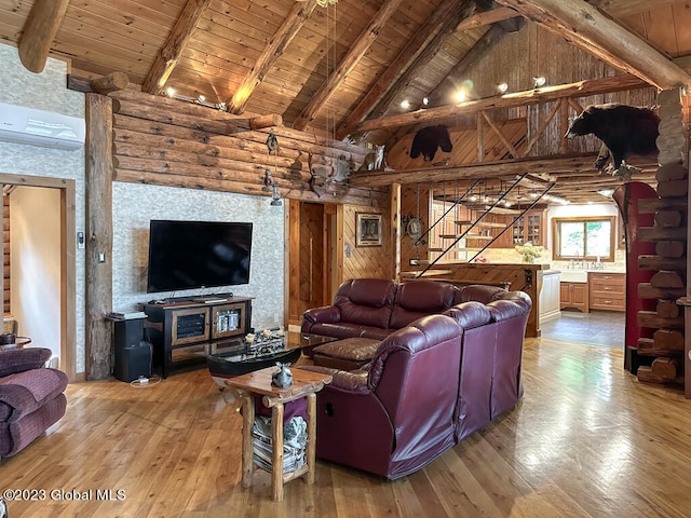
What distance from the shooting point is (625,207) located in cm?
590

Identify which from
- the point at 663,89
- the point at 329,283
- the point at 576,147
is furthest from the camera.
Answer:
the point at 329,283

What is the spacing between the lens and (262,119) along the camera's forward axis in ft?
21.5

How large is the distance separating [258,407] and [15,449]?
5.44 feet

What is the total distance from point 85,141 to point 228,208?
2015 millimetres

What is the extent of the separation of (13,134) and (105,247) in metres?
1.36

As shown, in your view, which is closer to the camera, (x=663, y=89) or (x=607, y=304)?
(x=663, y=89)

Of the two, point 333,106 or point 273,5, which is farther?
point 333,106

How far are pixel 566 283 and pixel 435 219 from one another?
347 centimetres

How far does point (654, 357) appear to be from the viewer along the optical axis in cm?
534

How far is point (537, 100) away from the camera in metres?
6.94

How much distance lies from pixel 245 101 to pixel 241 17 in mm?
1067

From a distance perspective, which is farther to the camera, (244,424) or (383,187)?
(383,187)

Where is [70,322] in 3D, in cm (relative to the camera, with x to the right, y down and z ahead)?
(-282, 65, 519)

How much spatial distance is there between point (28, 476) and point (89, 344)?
2.34 meters

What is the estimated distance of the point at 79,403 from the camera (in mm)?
4535

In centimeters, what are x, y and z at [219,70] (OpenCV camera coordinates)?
(-160, -240, 644)

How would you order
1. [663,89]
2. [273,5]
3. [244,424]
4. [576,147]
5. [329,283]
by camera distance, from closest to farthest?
[244,424] < [663,89] < [273,5] < [576,147] < [329,283]

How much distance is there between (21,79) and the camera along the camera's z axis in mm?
4773

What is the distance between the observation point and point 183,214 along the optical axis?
6.25m

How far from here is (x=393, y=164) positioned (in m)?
9.81

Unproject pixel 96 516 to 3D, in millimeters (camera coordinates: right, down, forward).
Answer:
(-1296, 1341, 2637)

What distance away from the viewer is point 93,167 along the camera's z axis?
526 centimetres
